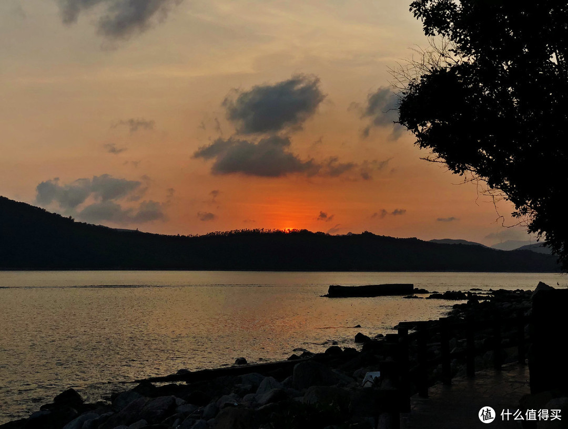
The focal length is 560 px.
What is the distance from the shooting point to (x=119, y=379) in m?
25.5

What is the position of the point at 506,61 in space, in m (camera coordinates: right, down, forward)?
(6.95, -4.80, 17.64)

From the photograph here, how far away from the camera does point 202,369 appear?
26.4 m

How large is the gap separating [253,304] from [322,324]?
29.5 metres

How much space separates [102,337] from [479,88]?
33979mm

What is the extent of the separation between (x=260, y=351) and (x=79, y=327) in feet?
76.9

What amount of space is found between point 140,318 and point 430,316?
2972cm

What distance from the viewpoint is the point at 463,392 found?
35.3 ft

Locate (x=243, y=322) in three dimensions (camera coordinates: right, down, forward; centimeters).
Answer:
(-376, 1013, 5278)

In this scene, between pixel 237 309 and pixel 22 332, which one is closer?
pixel 22 332

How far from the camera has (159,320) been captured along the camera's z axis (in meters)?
56.3

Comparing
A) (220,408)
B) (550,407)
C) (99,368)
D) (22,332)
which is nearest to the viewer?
(550,407)

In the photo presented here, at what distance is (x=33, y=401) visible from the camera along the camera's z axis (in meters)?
21.5

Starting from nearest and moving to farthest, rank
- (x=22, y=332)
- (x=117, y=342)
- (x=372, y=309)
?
(x=117, y=342), (x=22, y=332), (x=372, y=309)

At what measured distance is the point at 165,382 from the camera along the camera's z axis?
2389 cm

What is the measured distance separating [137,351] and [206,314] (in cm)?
2760

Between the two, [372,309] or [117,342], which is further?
[372,309]

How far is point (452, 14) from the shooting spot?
18.6m

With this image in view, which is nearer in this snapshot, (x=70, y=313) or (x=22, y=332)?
(x=22, y=332)

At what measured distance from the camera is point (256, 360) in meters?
30.1

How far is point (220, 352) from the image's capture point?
33500mm

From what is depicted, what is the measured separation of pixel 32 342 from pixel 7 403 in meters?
19.9

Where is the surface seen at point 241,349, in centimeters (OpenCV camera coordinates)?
(-259, 827, 3453)
